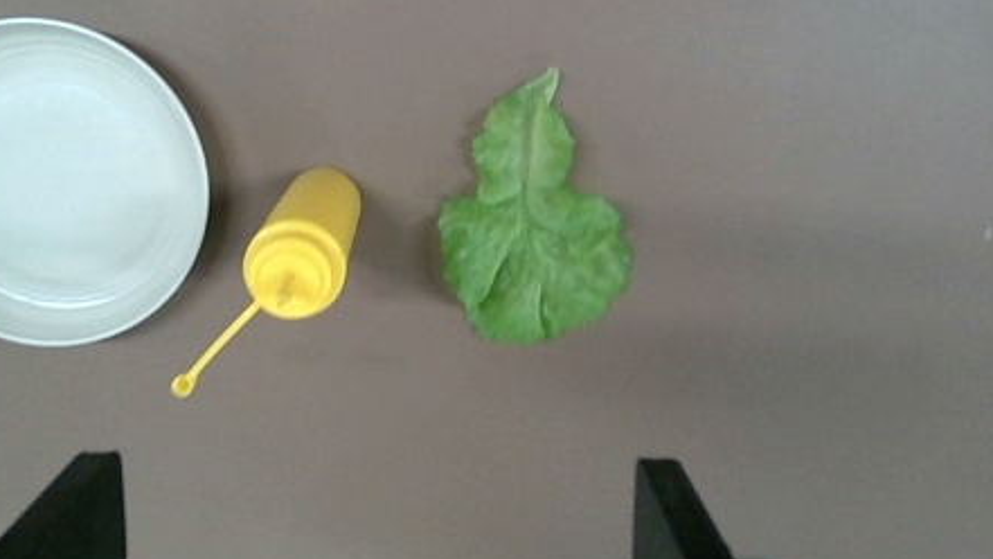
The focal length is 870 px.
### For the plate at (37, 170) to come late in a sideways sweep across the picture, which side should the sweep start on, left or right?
right

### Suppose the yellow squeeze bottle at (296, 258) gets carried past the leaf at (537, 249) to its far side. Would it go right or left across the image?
right

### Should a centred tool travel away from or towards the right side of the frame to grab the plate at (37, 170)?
away from

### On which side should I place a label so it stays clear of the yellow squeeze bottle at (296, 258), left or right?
right

